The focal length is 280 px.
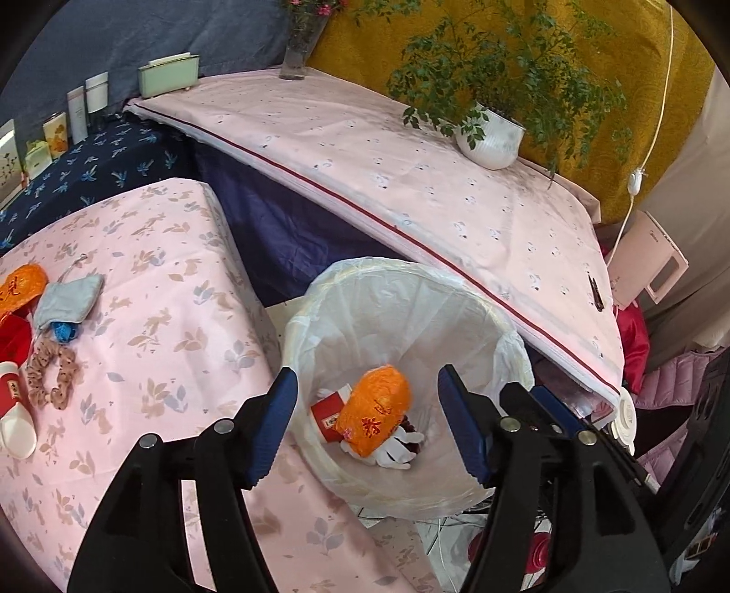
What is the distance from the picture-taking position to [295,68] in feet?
2.43

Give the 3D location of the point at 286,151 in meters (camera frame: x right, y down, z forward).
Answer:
(-0.114, -0.209, 0.357)

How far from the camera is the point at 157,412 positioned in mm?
161

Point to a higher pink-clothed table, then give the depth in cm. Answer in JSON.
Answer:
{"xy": [411, 183], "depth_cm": 39.9}

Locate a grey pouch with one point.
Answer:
[69, 297]

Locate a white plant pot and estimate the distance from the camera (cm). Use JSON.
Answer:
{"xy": [491, 142], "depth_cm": 50.7}

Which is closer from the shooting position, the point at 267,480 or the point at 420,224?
the point at 267,480

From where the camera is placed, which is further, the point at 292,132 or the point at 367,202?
the point at 292,132

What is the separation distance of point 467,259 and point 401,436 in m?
0.27

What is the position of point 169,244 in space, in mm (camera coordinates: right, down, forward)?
(-218, -58, 254)

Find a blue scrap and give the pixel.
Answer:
[64, 331]

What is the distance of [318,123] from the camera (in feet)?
1.57

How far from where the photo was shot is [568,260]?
423 millimetres

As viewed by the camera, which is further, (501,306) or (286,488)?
(501,306)

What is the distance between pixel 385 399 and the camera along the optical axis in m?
0.38

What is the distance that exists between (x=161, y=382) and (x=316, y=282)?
168 mm

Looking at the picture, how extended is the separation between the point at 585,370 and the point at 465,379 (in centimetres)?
16.8

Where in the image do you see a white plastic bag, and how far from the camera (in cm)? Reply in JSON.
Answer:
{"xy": [411, 315], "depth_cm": 35.9}

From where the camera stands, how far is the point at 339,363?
1.296ft

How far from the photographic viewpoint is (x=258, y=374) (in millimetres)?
208

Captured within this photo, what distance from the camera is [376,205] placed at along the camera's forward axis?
329mm

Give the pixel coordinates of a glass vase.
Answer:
(297, 46)

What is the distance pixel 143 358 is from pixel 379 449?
1.045 ft
